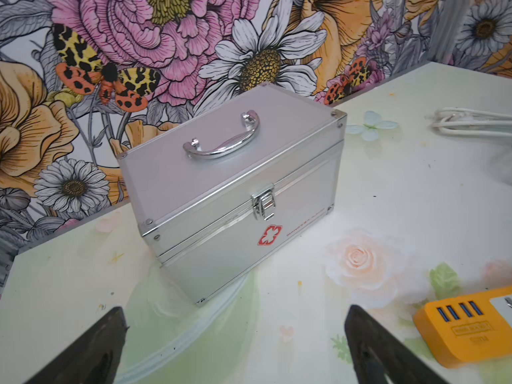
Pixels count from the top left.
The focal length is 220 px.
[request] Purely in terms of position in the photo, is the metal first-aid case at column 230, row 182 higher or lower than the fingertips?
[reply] higher
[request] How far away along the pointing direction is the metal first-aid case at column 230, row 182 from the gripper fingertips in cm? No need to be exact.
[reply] 14 cm
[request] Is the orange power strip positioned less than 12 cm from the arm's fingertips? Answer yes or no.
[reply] no
